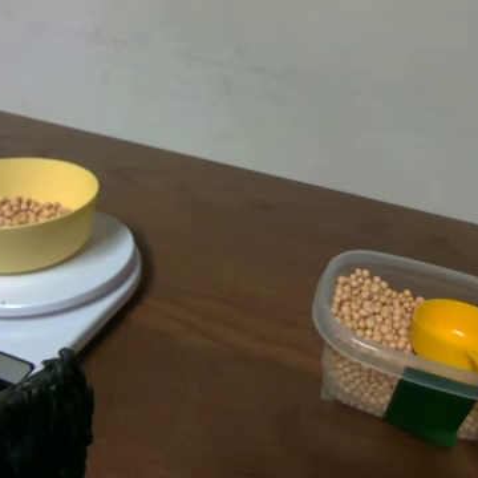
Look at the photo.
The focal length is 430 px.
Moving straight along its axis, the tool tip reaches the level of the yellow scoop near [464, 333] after 157 millimetres.
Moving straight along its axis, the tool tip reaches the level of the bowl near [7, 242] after 176 millimetres.
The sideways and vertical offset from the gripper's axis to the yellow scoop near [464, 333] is 110 millimetres right and 102 millimetres down.
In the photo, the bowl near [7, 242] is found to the left of the gripper.
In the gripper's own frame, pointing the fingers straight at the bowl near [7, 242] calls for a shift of 186 millimetres left and 47 millimetres down.
